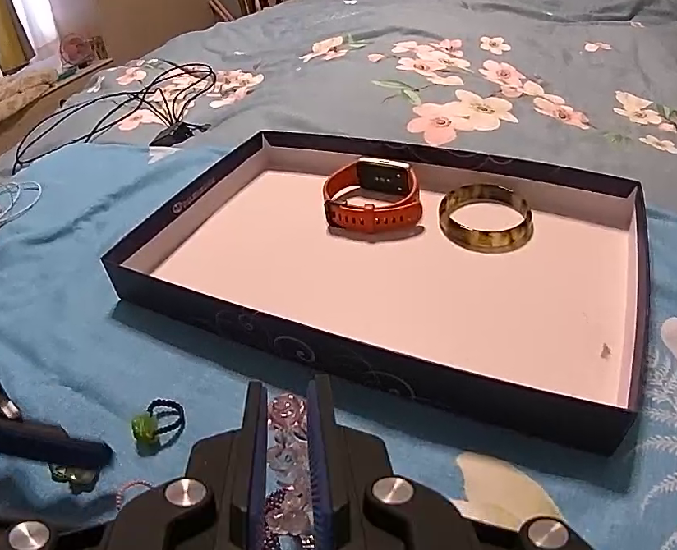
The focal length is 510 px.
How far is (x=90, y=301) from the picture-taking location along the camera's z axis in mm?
306

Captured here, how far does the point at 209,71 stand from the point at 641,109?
0.90 meters

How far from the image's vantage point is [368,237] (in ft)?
1.05

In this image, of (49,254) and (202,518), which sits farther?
(49,254)

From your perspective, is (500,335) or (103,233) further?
(103,233)

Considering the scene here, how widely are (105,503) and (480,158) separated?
306mm

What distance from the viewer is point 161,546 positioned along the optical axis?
0.208ft

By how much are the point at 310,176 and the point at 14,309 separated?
0.25 metres

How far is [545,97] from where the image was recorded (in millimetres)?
681

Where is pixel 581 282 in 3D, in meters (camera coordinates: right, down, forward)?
(0.140, 0.004, 0.267)

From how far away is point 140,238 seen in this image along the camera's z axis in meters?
0.31

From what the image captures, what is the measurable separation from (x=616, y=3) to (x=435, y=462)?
5.408 ft

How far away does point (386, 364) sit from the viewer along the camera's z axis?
213 millimetres

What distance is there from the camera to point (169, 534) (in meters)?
0.07

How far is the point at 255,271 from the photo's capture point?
0.31m

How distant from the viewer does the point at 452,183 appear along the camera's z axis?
34.8 cm

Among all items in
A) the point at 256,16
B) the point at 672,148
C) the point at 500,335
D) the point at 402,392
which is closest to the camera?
the point at 402,392

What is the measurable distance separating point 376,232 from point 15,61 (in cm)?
258.5

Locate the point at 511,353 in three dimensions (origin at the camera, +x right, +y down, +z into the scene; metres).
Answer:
(0.085, 0.038, 0.236)

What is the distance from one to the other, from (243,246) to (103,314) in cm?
10.3

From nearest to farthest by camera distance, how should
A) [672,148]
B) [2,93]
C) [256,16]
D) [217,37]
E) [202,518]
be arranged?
[202,518] < [672,148] < [217,37] < [256,16] < [2,93]

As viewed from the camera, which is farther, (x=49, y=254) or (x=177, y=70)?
(x=177, y=70)

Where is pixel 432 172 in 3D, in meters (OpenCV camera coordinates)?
(0.068, -0.073, 0.353)
